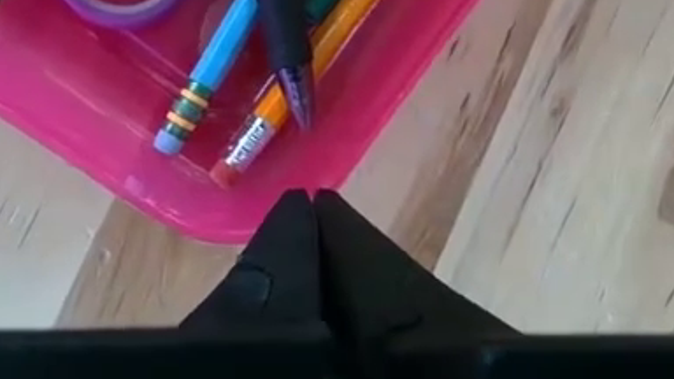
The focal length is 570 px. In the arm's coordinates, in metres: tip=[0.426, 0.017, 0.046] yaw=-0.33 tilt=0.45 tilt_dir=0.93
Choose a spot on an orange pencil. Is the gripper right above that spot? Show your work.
Orange pencil: at (265, 120)
Spot straight below the gripper: (283, 207)
Error right in the picture ≈ -0.007 m
Error up in the picture ≈ 0.022 m
Picture right, in the arm's axes = (cos(yaw), sin(yaw)) = (cos(-0.33), sin(-0.33)) = (0.946, -0.324)
Picture up, in the arm's axes = (-sin(yaw), cos(yaw)) = (0.324, 0.946)
Move = error right × picture right + error up × picture up = -0.007 × (0.946, -0.324) + 0.022 × (0.324, 0.946) = (0.001, 0.023) m
New position = tip + move = (0.426, 0.017) + (0.001, 0.023) = (0.427, 0.040) m
Length of the move = √(0.001² + 0.023²) = 0.023 m
Lined up (within 0.02 m)? 0.023 ≥ 0.02, so no
